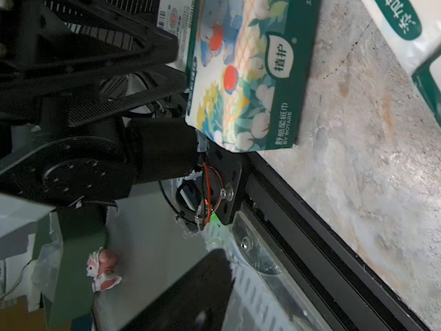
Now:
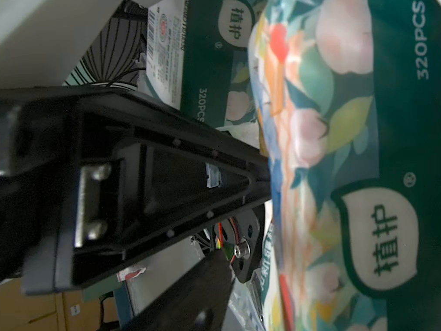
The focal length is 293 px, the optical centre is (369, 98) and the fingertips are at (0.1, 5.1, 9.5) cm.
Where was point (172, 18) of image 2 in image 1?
[182, 8]
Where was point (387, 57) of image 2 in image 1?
out of view
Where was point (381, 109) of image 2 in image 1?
[289, 9]
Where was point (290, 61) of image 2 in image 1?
out of view
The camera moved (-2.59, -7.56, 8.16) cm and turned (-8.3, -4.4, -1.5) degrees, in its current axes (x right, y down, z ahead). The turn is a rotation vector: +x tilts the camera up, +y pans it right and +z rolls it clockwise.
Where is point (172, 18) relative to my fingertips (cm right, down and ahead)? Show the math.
Match in image 1: (182, 8)
Lens distortion: small, but non-square pixels can throw off triangulation
Depth ≈ 18.2 cm
Right of the camera ≈ -12.3 cm
Down from the camera ≈ -4.6 cm
Offset = (right, down, depth) - fingertips = (-12.3, -4.6, 18.2) - (0.1, 5.1, 9.5) = (-12.4, -9.7, 8.7) cm
Between the fingers? no
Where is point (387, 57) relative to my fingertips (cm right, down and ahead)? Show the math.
Match in image 1: out of view, so can't triangulate
Depth ≈ 8.3 cm
Right of the camera = (x - centre x) · depth / focal length = (387 - 369) · 8.3 / 293 = 0.5 cm
Down from the camera = (y - centre y) · depth / focal length = (57 - 98) · 8.3 / 293 = -1.2 cm
Offset = (right, down, depth) - fingertips = (0.5, -1.2, 8.3) - (0.1, 5.1, 9.5) = (0.4, -6.3, -1.2) cm
Between the fingers? no
